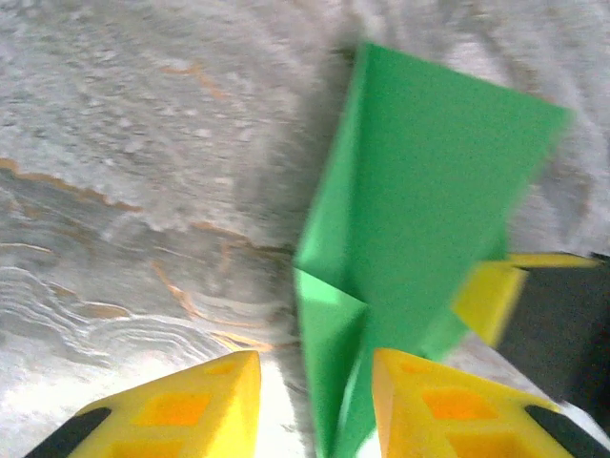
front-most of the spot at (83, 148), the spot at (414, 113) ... spot at (83, 148)
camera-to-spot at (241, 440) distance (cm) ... 7.2
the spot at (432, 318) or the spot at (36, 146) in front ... spot at (36, 146)
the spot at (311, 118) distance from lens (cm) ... 14.9
